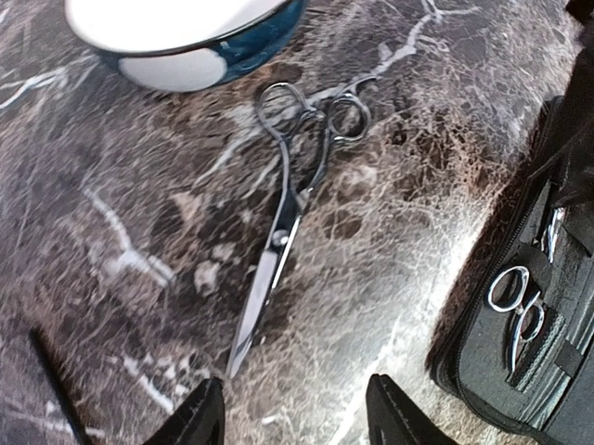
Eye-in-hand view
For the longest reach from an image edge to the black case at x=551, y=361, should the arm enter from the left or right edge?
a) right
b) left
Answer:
b)
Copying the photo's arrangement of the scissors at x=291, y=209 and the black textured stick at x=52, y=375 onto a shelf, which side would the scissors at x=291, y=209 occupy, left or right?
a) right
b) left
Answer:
a)
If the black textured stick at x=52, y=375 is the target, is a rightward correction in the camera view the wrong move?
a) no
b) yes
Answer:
b)
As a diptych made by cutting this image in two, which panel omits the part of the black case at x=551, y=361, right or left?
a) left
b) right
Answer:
a)
